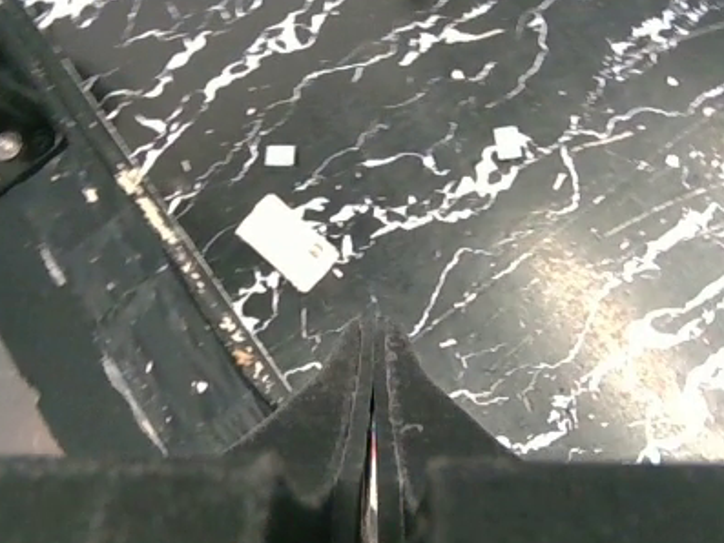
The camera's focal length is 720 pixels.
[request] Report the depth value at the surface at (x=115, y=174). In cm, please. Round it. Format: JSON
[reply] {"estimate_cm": 47}
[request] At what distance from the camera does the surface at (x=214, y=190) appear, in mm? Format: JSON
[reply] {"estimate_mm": 454}
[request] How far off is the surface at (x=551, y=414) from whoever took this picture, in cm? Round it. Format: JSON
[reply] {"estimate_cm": 40}
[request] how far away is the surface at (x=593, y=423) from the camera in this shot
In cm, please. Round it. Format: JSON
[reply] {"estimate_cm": 39}
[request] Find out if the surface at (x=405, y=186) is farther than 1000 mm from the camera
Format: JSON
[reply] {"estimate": false}
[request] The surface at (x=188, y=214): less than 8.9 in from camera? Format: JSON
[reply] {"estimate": false}
